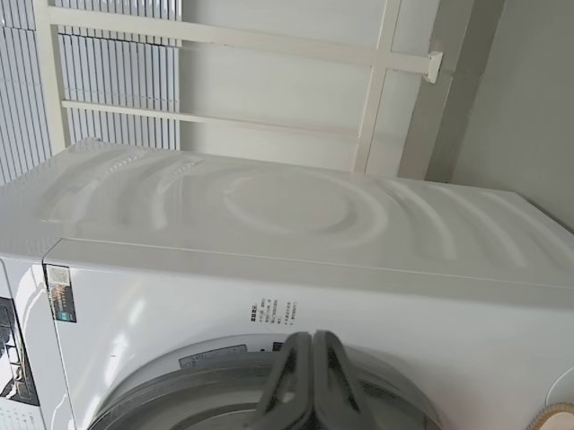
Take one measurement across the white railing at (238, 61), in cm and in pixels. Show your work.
Actual size ≈ 97.8 cm
Edge pixels: (39, 61), (440, 61)
Apparent size = 440 − 39 = 401 px
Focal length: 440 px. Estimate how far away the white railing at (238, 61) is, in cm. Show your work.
Depth = focal length × actual size / apparent size = 440 × 97.8 / 401 = 107.3 cm
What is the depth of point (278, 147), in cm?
126.3
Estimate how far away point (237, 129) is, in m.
1.240
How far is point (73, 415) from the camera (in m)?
0.533
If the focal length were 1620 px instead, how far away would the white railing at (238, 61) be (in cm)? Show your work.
Depth = focal length × actual size / apparent size = 1620 × 97.8 / 401 = 395.1 cm
